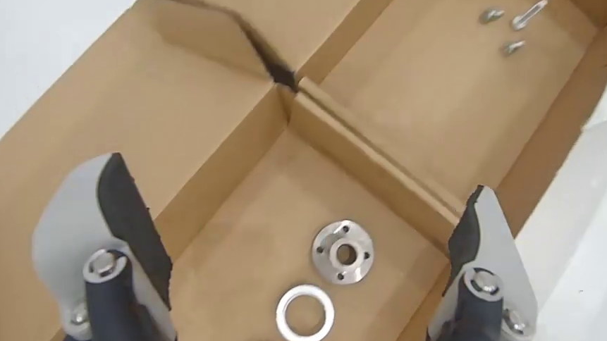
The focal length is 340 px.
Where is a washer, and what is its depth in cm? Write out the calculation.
Location: (342, 247)
Edges: (325, 226), (362, 278)
Span in the image = sqrt((362 - 325)^2 + (278 - 226)^2) = 64 px
Physical span: about 5.6 cm
Distance from the camera = focal length * physical span / span in the image = 340 * 5.6 / 64 = 29.7 cm
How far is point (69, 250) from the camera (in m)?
0.080
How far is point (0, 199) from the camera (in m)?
0.350
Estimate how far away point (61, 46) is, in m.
1.025
